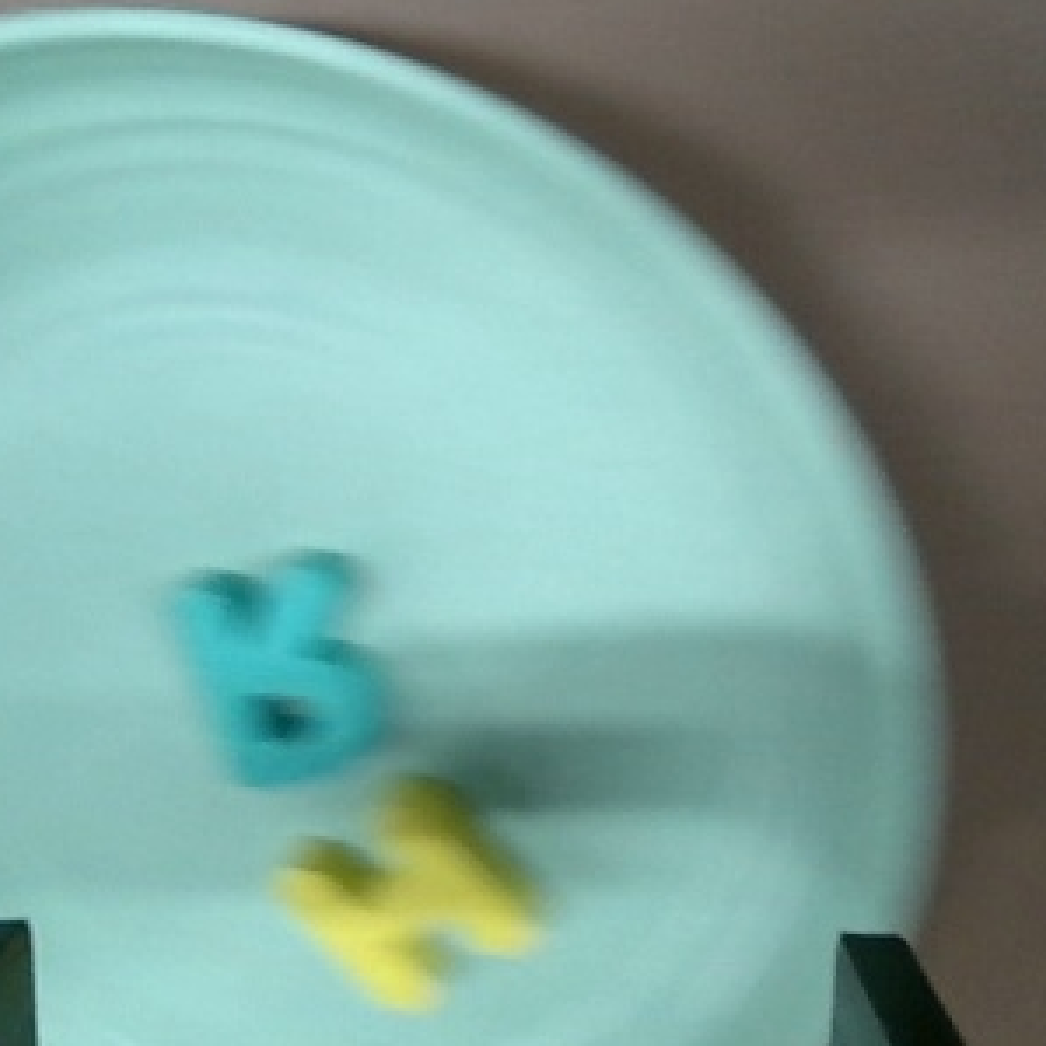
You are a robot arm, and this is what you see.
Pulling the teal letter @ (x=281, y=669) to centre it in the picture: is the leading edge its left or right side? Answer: right
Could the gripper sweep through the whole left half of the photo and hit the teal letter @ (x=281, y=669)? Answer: yes
